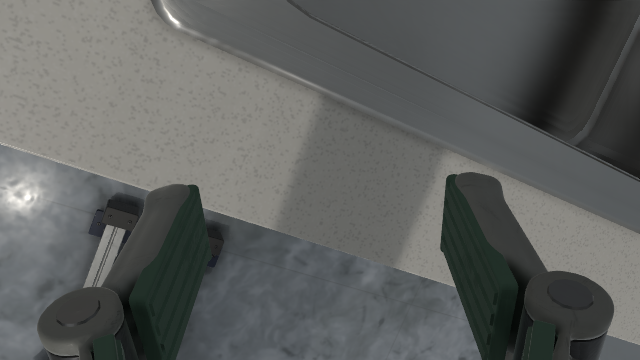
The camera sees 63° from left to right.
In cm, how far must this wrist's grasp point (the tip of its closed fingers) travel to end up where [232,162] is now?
18.4

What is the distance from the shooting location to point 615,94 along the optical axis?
23.15 inches

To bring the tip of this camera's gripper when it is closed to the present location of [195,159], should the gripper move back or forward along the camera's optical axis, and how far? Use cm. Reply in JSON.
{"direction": "forward", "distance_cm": 16.7}

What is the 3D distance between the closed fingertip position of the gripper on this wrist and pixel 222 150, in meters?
0.183

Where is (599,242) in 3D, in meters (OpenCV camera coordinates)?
(0.224, 0.050, 0.419)

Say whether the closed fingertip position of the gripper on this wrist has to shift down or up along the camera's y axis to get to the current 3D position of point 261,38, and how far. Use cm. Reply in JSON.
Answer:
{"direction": "up", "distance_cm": 9.5}

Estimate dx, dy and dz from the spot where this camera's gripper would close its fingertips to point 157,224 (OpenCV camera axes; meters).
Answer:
(-0.039, -0.005, -0.014)

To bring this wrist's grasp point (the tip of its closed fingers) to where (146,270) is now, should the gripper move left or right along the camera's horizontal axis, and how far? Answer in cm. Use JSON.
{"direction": "left", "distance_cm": 3.7}

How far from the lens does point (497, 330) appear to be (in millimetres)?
105

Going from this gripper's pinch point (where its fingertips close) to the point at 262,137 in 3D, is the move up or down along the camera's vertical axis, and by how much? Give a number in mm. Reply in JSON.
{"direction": "up", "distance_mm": 41}

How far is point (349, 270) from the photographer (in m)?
1.413

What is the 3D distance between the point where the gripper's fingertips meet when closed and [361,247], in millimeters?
220

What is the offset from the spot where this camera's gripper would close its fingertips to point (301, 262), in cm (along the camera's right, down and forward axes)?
(-4.9, 20.0, 122.6)

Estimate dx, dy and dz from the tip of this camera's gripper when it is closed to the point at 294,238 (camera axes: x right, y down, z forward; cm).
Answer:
(-6.6, 13.5, 120.3)

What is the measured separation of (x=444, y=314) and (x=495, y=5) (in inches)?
46.90

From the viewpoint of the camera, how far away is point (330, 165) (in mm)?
330

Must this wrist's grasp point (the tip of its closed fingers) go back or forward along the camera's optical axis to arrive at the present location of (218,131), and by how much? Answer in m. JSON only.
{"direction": "forward", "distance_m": 0.167}

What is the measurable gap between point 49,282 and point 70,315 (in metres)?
1.237

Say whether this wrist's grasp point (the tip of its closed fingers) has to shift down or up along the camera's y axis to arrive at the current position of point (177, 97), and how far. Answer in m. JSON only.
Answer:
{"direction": "up", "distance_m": 0.061}

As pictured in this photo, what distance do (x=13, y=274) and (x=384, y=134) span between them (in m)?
1.111
